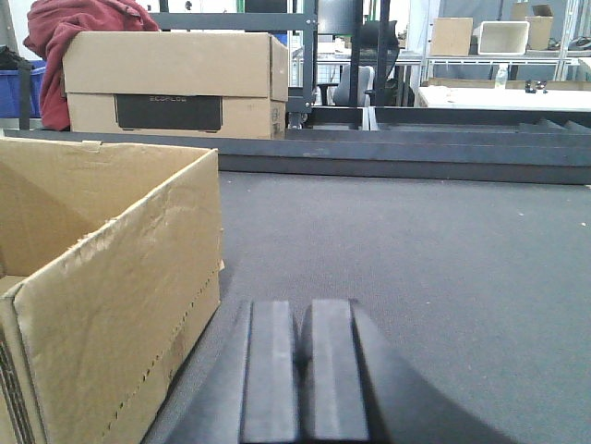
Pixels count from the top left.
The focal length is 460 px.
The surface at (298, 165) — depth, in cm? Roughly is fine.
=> Roughly 97 centimeters.
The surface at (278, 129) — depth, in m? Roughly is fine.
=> About 1.05 meters from the camera.
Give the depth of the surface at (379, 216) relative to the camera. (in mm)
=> It's about 782 millimeters away.
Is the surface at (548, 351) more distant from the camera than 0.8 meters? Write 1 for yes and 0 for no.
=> 0
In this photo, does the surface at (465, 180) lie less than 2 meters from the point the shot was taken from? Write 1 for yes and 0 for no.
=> 1
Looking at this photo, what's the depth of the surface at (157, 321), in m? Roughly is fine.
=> 0.36 meters or so.
